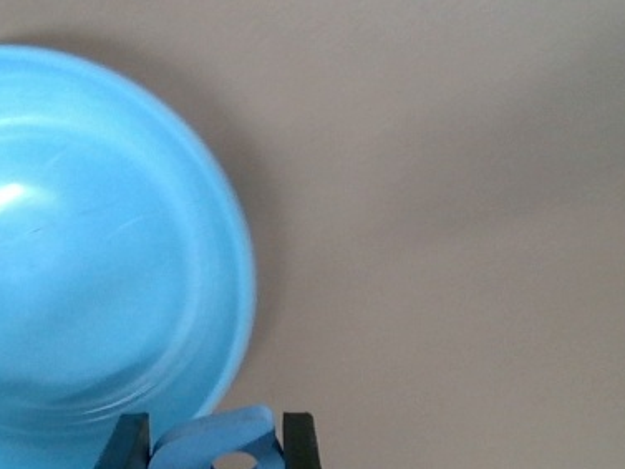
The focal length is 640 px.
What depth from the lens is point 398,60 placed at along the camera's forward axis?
271 mm

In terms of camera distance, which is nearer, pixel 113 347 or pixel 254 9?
pixel 254 9

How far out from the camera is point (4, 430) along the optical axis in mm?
298

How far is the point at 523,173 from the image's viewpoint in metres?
0.29

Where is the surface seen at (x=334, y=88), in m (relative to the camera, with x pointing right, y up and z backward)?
(0.009, 0.062, -0.273)

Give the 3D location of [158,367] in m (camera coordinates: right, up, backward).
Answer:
(-0.072, -0.061, -0.295)

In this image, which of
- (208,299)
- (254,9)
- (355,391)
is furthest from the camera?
(355,391)

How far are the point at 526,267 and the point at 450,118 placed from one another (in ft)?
0.26

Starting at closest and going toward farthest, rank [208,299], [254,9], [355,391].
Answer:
[254,9] < [208,299] < [355,391]

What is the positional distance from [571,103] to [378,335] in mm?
132

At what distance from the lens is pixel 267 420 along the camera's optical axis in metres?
0.14

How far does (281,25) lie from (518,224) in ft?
0.45

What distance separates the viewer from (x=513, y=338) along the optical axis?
1.019ft

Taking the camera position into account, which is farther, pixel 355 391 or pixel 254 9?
pixel 355 391

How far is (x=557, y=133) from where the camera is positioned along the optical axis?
0.28m

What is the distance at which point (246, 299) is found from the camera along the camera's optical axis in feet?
0.88

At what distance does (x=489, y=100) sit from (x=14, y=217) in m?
0.21

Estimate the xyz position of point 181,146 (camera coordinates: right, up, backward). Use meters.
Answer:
(-0.054, 0.036, -0.260)

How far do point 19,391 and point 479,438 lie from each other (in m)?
0.23

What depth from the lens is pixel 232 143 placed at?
0.906ft

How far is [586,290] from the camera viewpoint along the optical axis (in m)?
0.31

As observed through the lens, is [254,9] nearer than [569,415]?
Yes
